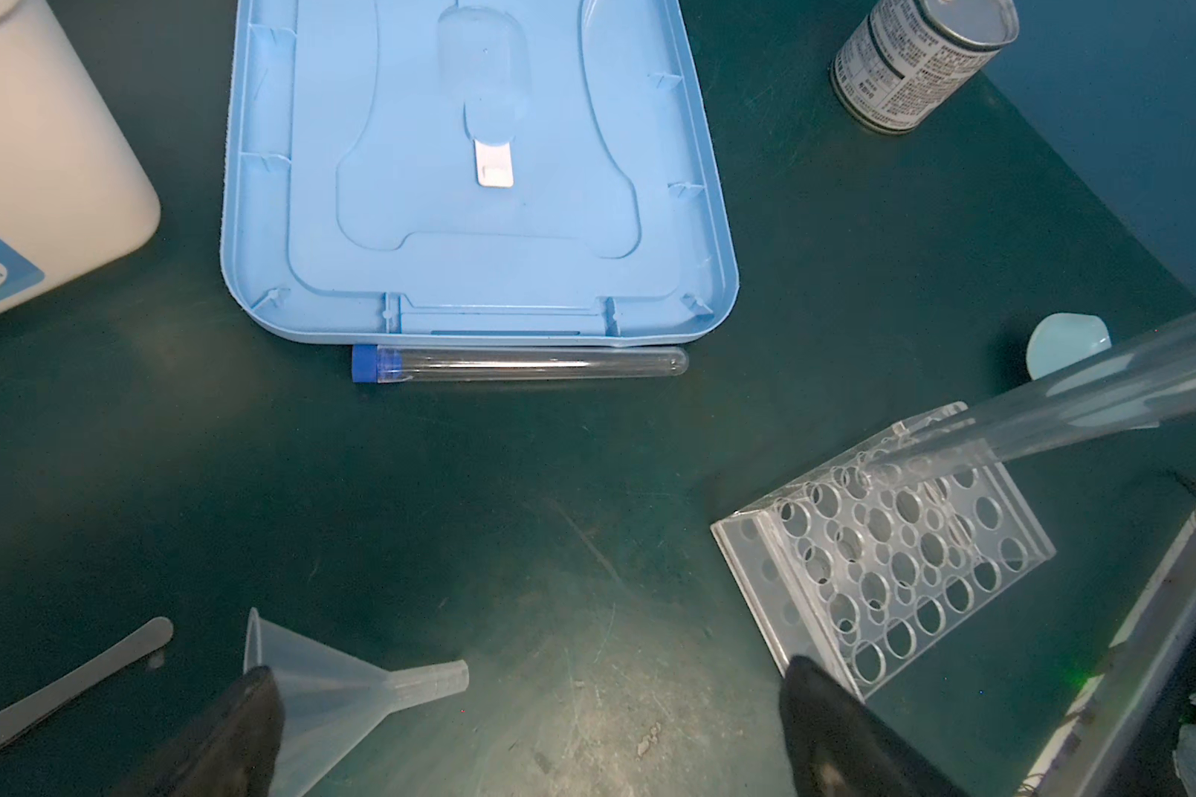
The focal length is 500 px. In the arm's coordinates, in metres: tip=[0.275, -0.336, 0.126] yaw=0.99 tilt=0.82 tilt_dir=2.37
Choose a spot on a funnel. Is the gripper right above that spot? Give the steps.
Funnel: at (340, 696)
Spot straight below the gripper: (462, 638)
Offset right in the image ≈ -0.044 m
Offset up in the image ≈ -0.017 m
Image right, in the arm's axes = (cos(yaw), sin(yaw)) = (cos(0.99), sin(0.99)) = (0.549, 0.836)
Image up, in the arm's axes = (-sin(yaw), cos(yaw)) = (-0.836, 0.549)
Move = offset right × image right + offset up × image up = -0.044 × (0.549, 0.836) + (-0.017) × (-0.836, 0.549) = (-0.010, -0.046) m
Target = tip + move = (0.275, -0.336) + (-0.010, -0.046) = (0.265, -0.382) m
Length of the move = √((-0.010)² + (-0.046)²) = 0.047 m
Lined up (within 0.02 m)? 0.047 ≥ 0.02, so no
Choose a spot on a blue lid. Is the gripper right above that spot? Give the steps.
Blue lid: at (473, 181)
Spot straight below the gripper: (462, 638)
Offset right in the image ≈ -0.003 m
Offset up in the image ≈ 0.201 m
Image right, in the arm's axes = (cos(yaw), sin(yaw)) = (cos(0.99), sin(0.99)) = (0.549, 0.836)
Image up, in the arm's axes = (-sin(yaw), cos(yaw)) = (-0.836, 0.549)
Move = offset right × image right + offset up × image up = -0.003 × (0.549, 0.836) + 0.201 × (-0.836, 0.549) = (-0.170, 0.108) m
Target = tip + move = (0.275, -0.336) + (-0.170, 0.108) = (0.105, -0.228) m
Length of the move = √((-0.170)² + 0.108²) = 0.201 m
Lined up (within 0.02 m)? 0.201 ≥ 0.02, so no
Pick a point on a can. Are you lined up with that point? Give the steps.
Can: at (939, 24)
Spot straight below the gripper: (462, 638)
Offset right in the image ≈ 0.251 m
Offset up in the image ≈ 0.296 m
Image right, in the arm's axes = (cos(yaw), sin(yaw)) = (cos(0.99), sin(0.99)) = (0.549, 0.836)
Image up, in the arm's axes = (-sin(yaw), cos(yaw)) = (-0.836, 0.549)
Move = offset right × image right + offset up × image up = 0.251 × (0.549, 0.836) + 0.296 × (-0.836, 0.549) = (-0.110, 0.372) m
Target = tip + move = (0.275, -0.336) + (-0.110, 0.372) = (0.165, 0.036) m
Length of the move = √((-0.110)² + 0.372²) = 0.388 m
Lined up (within 0.02 m)? 0.388 ≥ 0.02, so no
